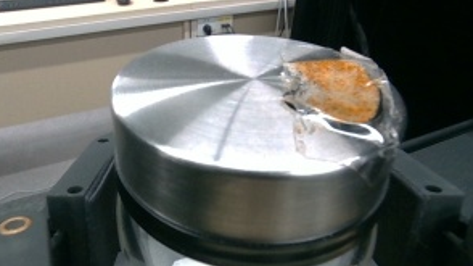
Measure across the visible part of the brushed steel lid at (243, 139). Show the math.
Physical size ≈ 5.1 cm
Edges: (116, 139), (396, 139)
Size in pixels = 396 - 116 = 280 px
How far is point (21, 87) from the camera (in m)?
1.467
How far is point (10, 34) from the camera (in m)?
1.332
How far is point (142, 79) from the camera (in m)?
0.076
